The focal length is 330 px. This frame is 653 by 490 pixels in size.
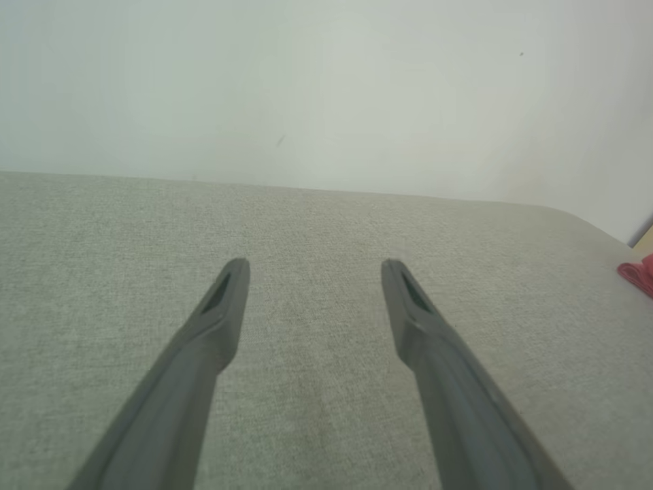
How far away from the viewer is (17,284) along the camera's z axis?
0.148 m

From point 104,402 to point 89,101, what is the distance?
412 mm

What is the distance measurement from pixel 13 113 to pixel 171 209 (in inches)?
11.88

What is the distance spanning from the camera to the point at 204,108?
44.0 centimetres

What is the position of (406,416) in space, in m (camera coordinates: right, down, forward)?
(0.037, 0.078, 0.148)

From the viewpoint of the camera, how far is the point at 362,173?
0.593 meters

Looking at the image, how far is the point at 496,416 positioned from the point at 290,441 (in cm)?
9.2

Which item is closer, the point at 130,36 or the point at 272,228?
the point at 272,228

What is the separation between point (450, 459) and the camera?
6.1cm

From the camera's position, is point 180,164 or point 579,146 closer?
point 180,164

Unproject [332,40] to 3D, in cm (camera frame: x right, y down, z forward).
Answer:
(0.8, -27.8, 45.4)

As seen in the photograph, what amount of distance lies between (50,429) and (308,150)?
0.484 metres

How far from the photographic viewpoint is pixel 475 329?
212 mm

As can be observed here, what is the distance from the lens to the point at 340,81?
1.610 feet

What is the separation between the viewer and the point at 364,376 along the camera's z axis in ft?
0.524

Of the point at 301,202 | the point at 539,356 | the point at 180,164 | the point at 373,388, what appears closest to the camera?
the point at 373,388

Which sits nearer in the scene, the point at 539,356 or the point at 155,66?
the point at 539,356

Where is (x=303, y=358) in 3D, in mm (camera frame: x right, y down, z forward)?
(-11, 55, 158)

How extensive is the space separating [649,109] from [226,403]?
1065 mm

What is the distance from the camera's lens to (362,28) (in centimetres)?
46.1

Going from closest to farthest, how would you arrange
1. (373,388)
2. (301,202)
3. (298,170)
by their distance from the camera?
(373,388) → (301,202) → (298,170)

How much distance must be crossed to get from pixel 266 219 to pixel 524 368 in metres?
0.204

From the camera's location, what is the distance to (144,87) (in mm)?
399
